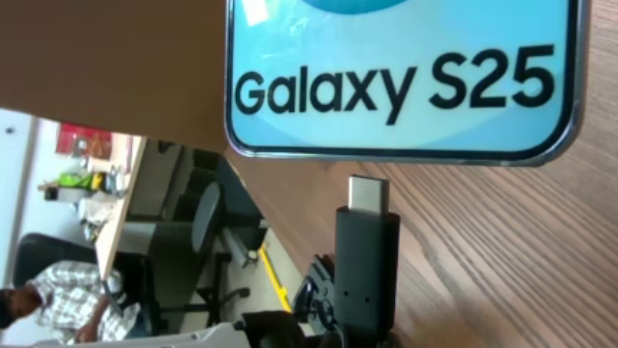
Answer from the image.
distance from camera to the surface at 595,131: 33 cm.
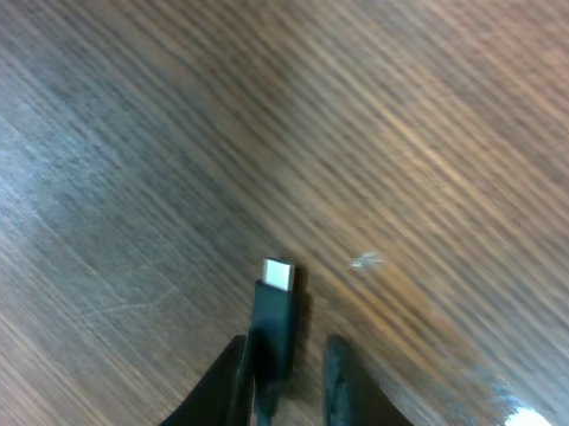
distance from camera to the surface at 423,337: 9 cm.
